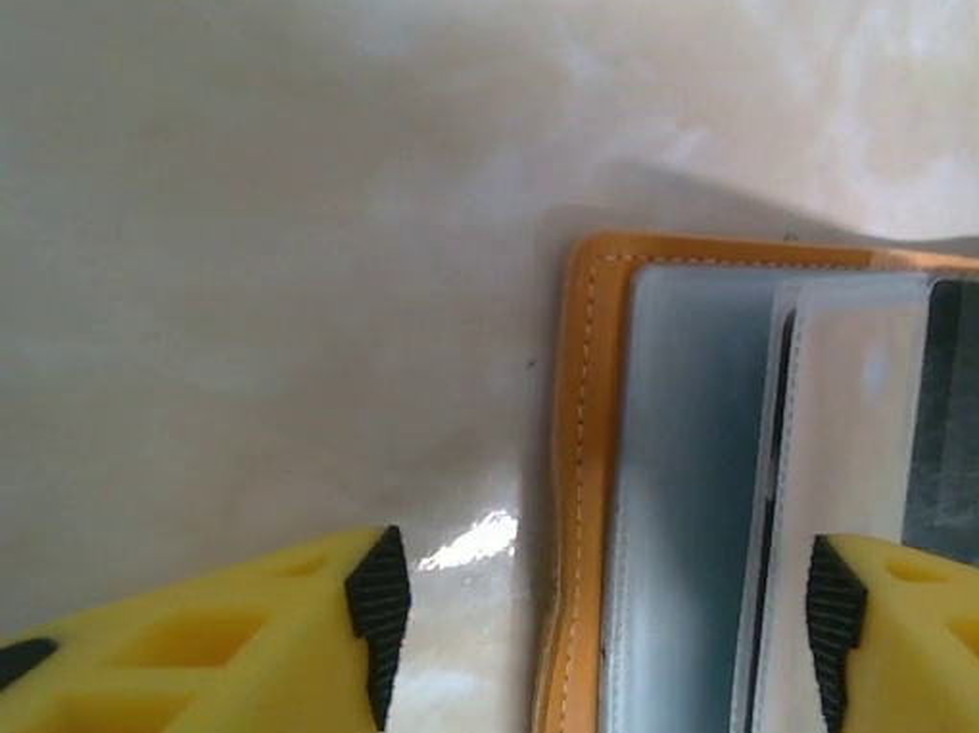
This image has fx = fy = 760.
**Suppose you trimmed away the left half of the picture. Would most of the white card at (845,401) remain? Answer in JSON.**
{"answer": "yes"}

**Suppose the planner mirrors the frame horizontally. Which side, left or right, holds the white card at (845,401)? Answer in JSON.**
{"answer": "left"}

